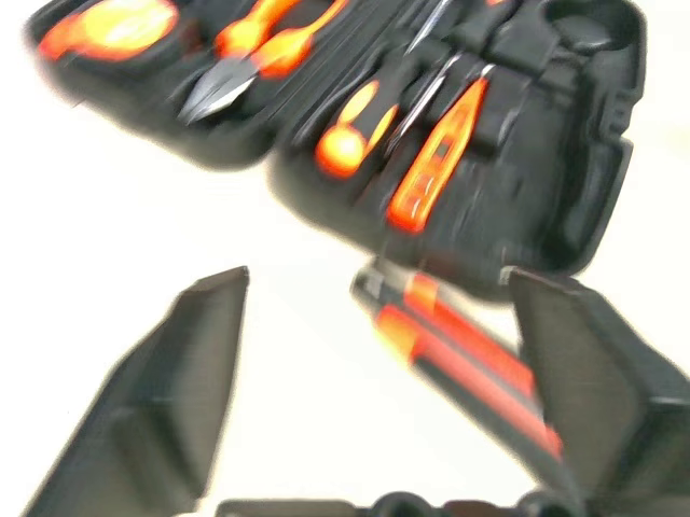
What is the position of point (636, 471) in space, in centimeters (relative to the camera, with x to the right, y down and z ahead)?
(4.2, 3.0, 6.1)

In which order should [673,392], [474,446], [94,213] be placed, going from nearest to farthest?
[673,392]
[94,213]
[474,446]

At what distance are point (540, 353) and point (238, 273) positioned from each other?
0.07 metres

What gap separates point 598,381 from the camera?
2.68 inches

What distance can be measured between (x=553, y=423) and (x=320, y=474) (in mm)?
74

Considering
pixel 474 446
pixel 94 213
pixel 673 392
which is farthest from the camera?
pixel 474 446

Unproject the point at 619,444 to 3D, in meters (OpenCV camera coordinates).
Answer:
(0.042, 0.028, 0.063)

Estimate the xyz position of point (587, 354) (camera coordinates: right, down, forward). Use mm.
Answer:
(41, 16, 71)

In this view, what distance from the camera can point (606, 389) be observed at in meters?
0.07

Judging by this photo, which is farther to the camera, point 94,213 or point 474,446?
point 474,446

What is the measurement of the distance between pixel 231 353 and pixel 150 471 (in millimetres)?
24

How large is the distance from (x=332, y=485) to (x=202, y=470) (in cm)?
7.1

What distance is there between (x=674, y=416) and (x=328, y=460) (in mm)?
93

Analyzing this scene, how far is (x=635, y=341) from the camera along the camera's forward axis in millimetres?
66

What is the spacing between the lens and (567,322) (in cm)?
7.7

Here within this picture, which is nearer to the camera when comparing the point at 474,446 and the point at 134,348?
the point at 134,348

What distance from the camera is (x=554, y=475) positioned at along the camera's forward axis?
116mm

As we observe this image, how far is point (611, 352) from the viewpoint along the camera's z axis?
0.07m

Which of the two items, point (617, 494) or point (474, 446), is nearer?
point (617, 494)

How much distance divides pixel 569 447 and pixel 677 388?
0.02 meters

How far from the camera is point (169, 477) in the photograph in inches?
2.46

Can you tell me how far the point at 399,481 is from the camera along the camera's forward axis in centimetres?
13.1

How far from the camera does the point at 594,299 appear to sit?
0.08m
